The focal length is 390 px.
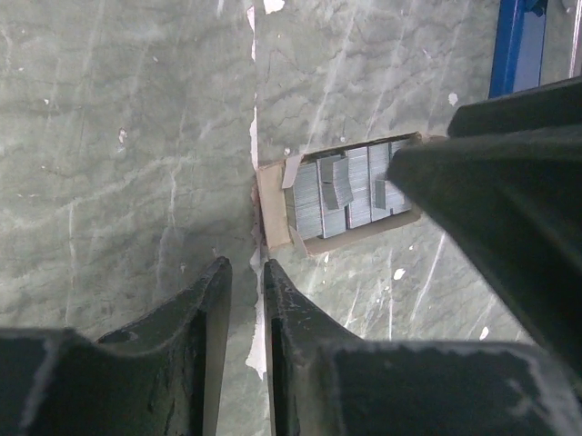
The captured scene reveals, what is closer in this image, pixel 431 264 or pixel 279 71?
pixel 279 71

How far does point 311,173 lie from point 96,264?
87 millimetres

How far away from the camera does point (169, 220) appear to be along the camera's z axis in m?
0.14

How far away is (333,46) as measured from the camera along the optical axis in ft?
0.53

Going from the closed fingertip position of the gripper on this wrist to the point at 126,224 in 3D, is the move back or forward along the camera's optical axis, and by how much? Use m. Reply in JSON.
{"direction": "back", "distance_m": 0.020}

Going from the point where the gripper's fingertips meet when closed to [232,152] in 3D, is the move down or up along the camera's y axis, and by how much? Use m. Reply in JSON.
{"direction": "up", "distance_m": 0.043}

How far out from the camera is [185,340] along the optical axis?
74 mm

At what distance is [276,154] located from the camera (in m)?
0.16

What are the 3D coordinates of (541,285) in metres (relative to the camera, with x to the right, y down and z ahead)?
(0.064, 0.017, 0.104)

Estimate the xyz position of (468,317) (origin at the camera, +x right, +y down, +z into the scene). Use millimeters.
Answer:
(113, 63, 257)

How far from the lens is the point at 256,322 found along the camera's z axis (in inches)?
6.51

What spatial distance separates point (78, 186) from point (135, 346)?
0.07 meters

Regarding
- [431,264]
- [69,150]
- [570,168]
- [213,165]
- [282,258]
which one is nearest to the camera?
[570,168]

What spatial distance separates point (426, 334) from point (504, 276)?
0.460 feet

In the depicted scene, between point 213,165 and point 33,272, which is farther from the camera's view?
point 213,165

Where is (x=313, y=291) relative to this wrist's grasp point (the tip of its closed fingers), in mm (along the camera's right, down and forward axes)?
(27, 15, 31)

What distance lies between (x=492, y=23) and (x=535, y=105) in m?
0.12

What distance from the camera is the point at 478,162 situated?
0.10 meters

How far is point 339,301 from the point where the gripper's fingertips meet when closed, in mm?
62

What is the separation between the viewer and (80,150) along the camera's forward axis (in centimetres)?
11.6

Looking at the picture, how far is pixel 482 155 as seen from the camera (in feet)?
0.33

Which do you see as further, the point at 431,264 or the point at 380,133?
the point at 431,264

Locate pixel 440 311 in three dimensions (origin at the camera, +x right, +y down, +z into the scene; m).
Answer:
(0.088, 0.055, 0.238)

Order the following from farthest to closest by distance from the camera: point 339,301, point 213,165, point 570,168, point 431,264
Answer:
1. point 431,264
2. point 339,301
3. point 213,165
4. point 570,168

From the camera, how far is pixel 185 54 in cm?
12.9
